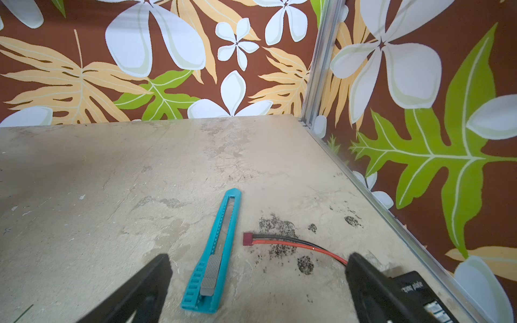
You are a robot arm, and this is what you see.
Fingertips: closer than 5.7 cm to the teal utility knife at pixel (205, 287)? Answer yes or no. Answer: No.
